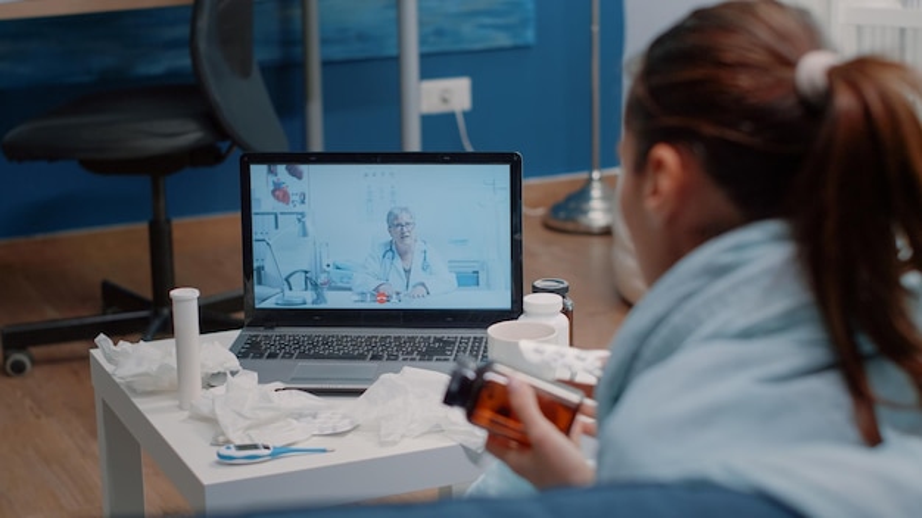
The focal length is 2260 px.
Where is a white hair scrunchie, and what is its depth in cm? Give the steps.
Pixel: (815, 74)
Opposite edges: (804, 99), (824, 50)
Apparent span = √((824 - 804)² + (99 - 50)²) = 53 px
Real span ≈ 4.6 cm
Distance = focal length × real span / apparent span = 2260 × 4.6 / 53 = 196.2 cm
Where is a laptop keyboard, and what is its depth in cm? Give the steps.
Pixel: (361, 346)
Opposite edges: (240, 349), (485, 349)
Apparent span = 485 - 240 = 245 px
Real span ≈ 30.4 cm
Distance = focal length × real span / apparent span = 2260 × 30.4 / 245 = 280.4 cm
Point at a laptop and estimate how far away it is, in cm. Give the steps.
Pixel: (376, 264)
Opposite edges: (246, 299), (520, 220)
Apparent span = √((520 - 246)² + (299 - 220)²) = 285 px
Real span ≈ 36.3 cm
Distance = focal length × real span / apparent span = 2260 × 36.3 / 285 = 287.9 cm
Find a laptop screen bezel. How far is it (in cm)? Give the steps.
Pixel: (383, 314)
Opposite edges: (245, 258), (522, 237)
Apparent span = √((522 - 245)² + (258 - 237)²) = 278 px
Real span ≈ 35.5 cm
Distance = focal length × real span / apparent span = 2260 × 35.5 / 278 = 288.6 cm
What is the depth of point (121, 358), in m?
2.747
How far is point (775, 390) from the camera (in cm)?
184.7
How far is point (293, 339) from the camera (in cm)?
284.9
